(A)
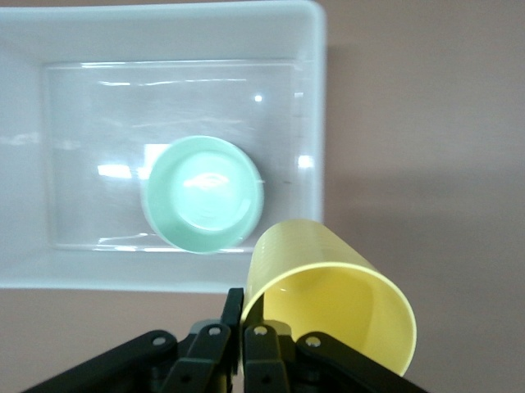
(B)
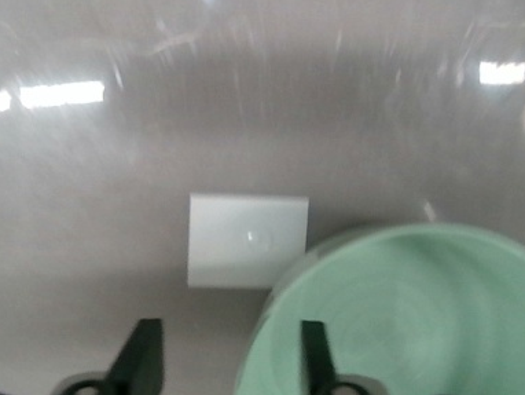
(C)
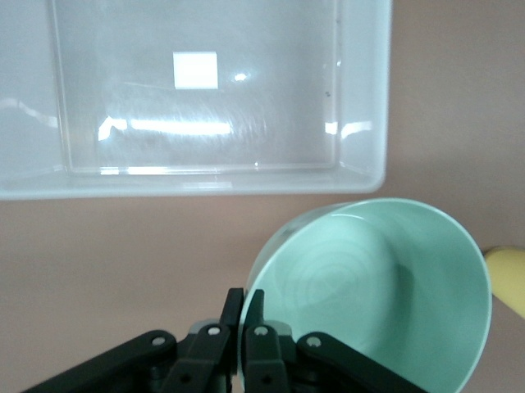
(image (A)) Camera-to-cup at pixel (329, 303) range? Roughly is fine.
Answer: 21cm
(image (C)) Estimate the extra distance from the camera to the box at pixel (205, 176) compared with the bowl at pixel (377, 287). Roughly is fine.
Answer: 15cm
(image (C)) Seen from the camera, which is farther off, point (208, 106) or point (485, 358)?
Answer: Point (485, 358)
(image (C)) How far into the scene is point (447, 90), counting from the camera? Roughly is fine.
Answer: 35cm
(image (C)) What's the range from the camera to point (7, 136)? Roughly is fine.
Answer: 27cm
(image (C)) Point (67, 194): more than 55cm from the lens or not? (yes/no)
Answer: No
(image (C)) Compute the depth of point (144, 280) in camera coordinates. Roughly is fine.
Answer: 36cm
